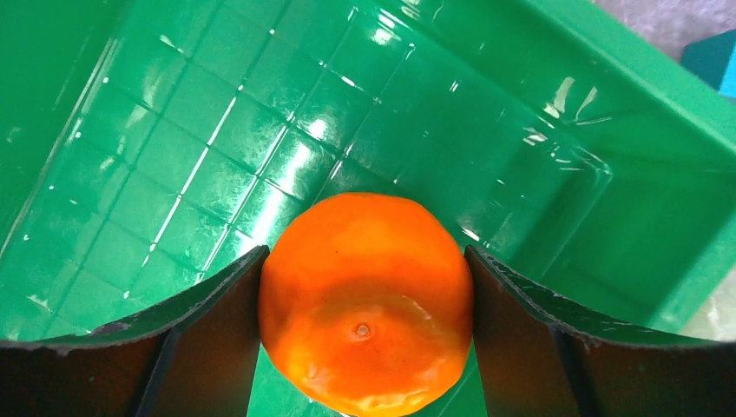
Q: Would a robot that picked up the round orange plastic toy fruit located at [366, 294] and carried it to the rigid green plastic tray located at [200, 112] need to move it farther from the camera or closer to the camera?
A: farther
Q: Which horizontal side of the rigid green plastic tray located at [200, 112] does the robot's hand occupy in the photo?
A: right
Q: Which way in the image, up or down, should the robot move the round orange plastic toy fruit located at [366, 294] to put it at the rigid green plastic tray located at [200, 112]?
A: up
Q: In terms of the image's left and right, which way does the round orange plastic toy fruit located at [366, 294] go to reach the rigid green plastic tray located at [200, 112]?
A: left
